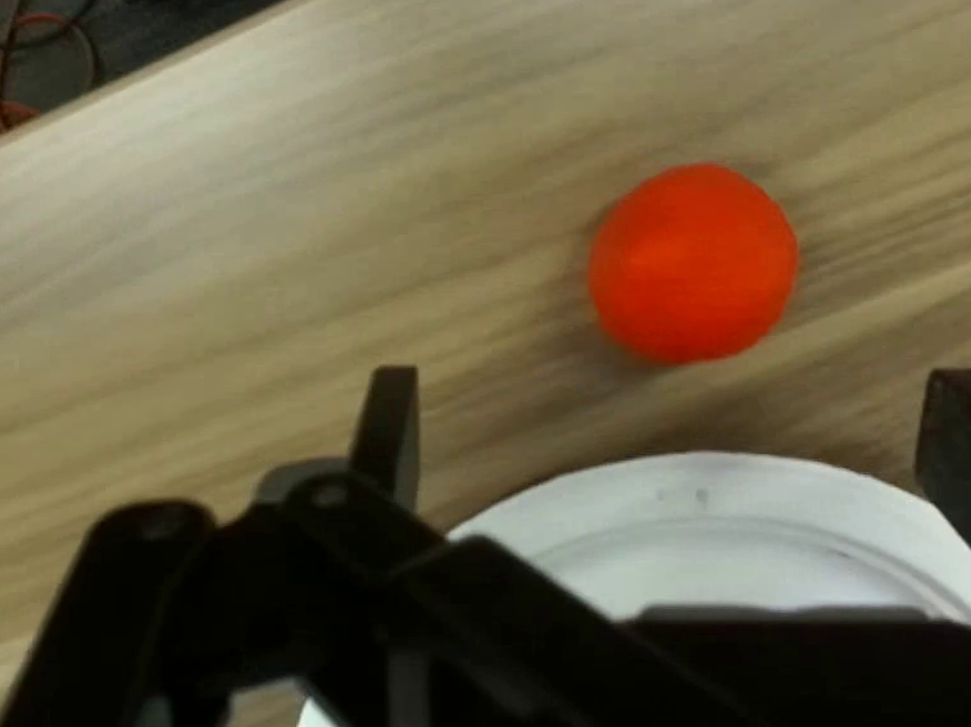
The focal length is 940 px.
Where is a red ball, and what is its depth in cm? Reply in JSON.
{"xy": [693, 263], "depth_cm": 18.9}
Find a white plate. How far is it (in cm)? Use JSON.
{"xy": [676, 530], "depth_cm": 24.5}
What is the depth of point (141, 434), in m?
0.244
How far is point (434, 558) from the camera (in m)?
0.096
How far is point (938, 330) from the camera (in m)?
0.238
